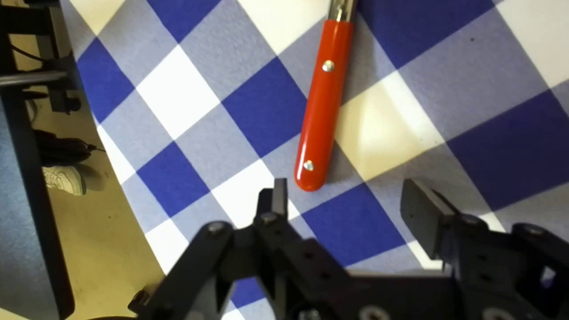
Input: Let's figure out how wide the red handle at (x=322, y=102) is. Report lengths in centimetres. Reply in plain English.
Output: 1.6 centimeters wide.
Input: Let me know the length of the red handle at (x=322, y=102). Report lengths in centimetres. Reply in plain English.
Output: close to 8.5 centimeters
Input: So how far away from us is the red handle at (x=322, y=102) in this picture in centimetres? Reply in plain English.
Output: Its depth is about 15.9 centimeters.
